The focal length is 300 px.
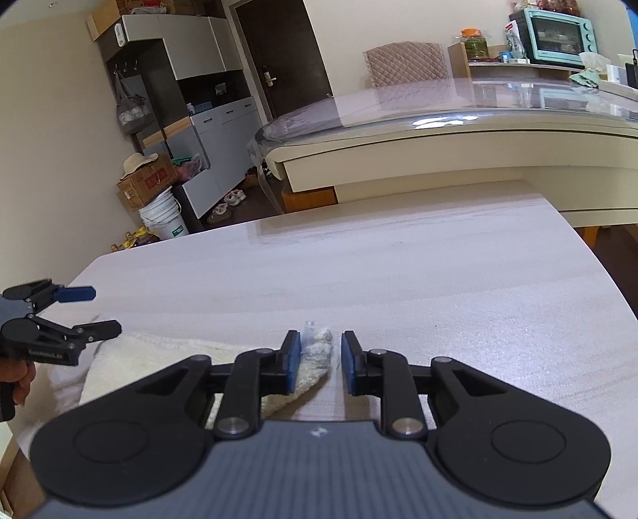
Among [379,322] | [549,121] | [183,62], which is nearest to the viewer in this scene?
[379,322]

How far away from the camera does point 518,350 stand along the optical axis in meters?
0.13

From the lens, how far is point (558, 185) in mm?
255

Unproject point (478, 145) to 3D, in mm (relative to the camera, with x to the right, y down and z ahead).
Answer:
(163, -128, 254)

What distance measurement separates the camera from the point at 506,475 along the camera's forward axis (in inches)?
1.44

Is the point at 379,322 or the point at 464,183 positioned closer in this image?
the point at 379,322

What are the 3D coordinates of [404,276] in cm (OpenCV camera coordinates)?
(6.1, 0.4, 20.7)

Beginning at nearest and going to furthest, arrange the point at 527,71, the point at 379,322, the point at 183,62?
1. the point at 379,322
2. the point at 527,71
3. the point at 183,62

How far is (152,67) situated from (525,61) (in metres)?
2.56

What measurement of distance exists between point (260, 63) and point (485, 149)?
3.36 metres

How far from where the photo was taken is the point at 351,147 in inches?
11.37

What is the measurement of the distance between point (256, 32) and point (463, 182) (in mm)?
3417

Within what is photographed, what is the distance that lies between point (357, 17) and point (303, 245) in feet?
5.32

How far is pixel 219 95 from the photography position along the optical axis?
2.66m

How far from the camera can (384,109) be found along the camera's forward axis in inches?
13.05

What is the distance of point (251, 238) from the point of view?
339 millimetres

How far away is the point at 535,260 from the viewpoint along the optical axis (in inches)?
6.85

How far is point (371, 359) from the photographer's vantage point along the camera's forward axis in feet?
0.33

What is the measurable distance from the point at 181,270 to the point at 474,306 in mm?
306

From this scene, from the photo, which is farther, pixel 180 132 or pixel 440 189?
pixel 180 132

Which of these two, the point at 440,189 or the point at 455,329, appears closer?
the point at 455,329

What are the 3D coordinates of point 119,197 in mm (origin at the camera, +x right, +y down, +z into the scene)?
(-1424, -526, 1733)

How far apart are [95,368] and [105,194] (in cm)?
201.6
